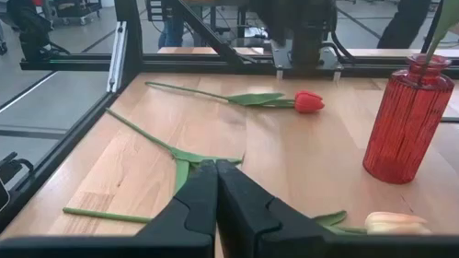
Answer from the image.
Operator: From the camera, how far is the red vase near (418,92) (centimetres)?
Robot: Somewhere near 27.5 cm.
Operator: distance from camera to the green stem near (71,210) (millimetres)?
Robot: Depth: 304 mm.
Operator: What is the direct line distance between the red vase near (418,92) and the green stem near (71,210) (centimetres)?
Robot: Close to 35.6 cm.
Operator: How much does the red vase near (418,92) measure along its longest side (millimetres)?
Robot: About 134 mm.
